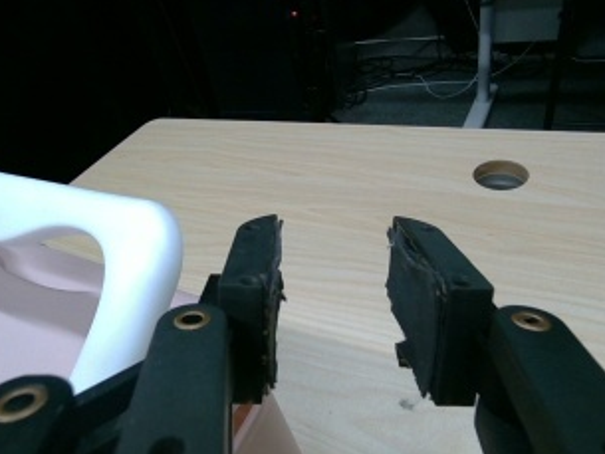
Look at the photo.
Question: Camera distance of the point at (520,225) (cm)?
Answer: 36.5 cm

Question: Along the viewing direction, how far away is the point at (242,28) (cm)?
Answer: 164.6 cm

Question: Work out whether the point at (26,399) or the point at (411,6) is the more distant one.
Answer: the point at (411,6)

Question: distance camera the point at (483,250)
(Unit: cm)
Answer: 35.3 cm

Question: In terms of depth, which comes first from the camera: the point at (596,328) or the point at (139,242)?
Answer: the point at (139,242)

